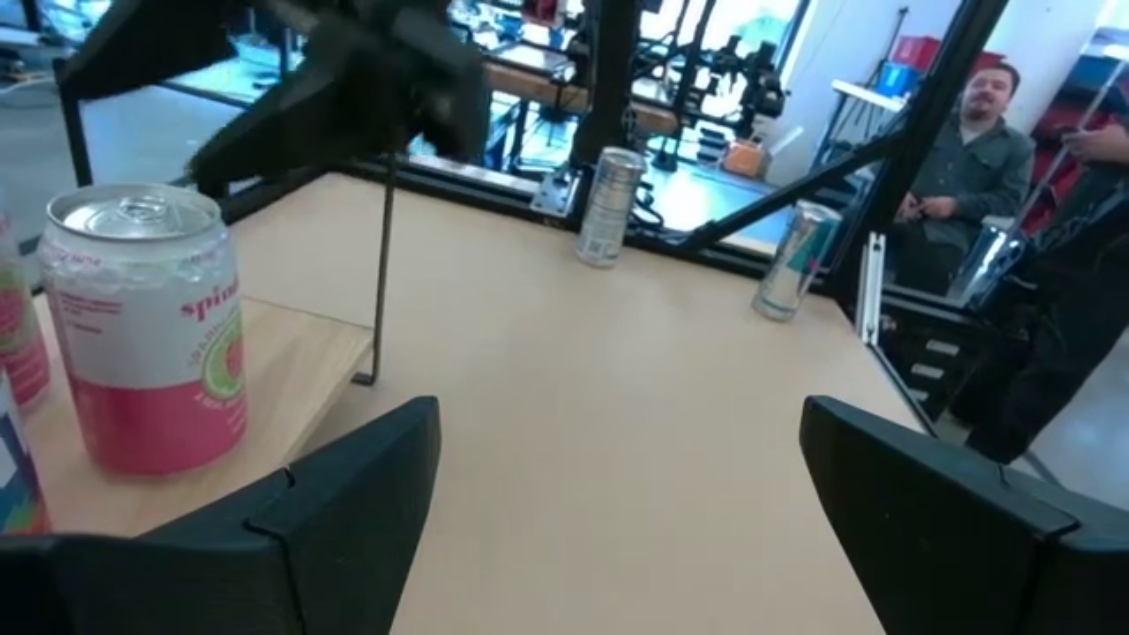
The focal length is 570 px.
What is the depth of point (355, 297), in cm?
53.8
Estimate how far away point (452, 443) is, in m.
0.402
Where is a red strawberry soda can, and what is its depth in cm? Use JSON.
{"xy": [25, 362], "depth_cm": 26.3}
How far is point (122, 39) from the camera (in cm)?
22.2
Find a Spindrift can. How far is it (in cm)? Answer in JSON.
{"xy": [134, 247], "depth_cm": 21.0}
